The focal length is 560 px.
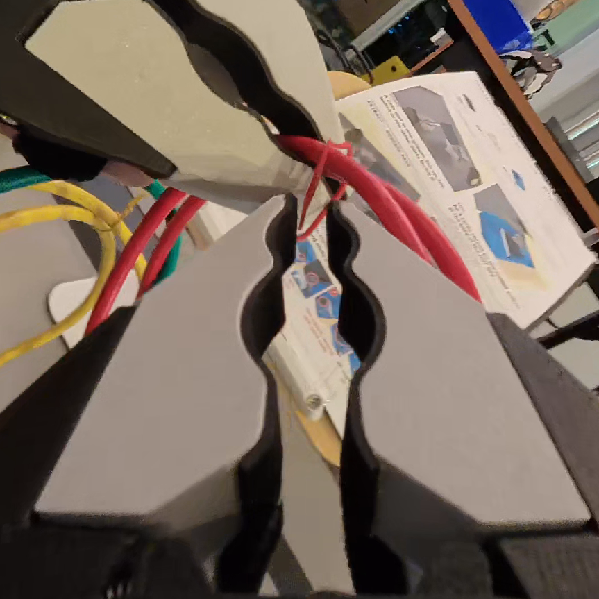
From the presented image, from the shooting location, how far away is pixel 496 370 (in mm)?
84

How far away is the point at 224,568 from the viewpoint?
1.650 feet

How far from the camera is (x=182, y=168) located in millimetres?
133

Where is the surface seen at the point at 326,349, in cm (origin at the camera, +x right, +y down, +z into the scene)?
(2.4, 4.1, 48.2)

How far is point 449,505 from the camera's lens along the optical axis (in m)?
0.067

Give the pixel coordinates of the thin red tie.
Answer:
(323, 180)

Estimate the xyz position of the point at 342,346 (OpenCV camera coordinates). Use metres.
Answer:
(0.038, 0.038, 0.488)

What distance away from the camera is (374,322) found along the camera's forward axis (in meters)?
0.096

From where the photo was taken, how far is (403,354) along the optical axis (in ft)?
0.286

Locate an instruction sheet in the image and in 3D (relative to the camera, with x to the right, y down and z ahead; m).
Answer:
(459,190), at (0.164, -0.113, 0.560)

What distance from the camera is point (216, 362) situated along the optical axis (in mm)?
86

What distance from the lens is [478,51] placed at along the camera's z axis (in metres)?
1.535
